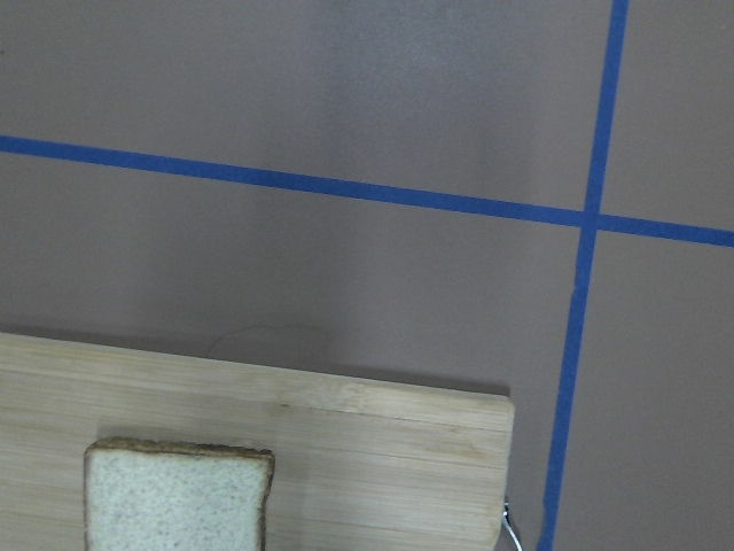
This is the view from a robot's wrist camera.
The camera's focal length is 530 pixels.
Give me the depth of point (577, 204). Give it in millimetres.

330

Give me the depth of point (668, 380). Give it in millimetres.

333

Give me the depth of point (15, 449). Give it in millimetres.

321

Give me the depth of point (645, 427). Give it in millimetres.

334

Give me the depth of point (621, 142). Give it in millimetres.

329

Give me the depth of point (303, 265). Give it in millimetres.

333

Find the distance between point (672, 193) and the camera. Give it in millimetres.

329

